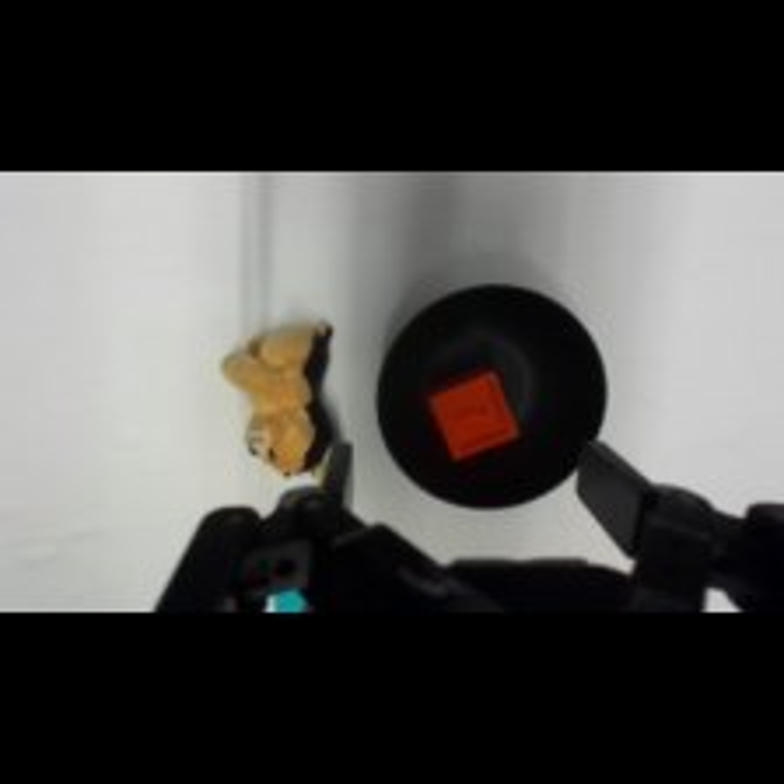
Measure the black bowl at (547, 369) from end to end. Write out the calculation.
True size ≈ 17.6 cm
Edges: (379, 397), (603, 397)
Size in the image = 603 - 379 = 224 px
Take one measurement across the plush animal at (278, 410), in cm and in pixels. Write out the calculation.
True size ≈ 11.1 cm
Edges: (278, 330), (278, 470)
Size in the image = 470 - 330 = 140 px
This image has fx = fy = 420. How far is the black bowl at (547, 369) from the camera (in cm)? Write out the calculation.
Depth = focal length * true size / size in the image = 420 * 17.6 / 224 = 33.0 cm
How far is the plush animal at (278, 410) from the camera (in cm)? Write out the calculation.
Depth = focal length * true size / size in the image = 420 * 11.1 / 140 = 33.3 cm
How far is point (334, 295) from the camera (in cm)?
37.4
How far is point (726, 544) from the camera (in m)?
0.106
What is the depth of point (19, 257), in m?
0.369
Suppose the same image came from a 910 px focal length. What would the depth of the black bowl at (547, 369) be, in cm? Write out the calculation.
Depth = focal length * true size / size in the image = 910 * 17.6 / 224 = 71.5 cm
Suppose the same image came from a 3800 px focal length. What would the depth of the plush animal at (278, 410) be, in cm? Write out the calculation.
Depth = focal length * true size / size in the image = 3800 * 11.1 / 140 = 301.3 cm
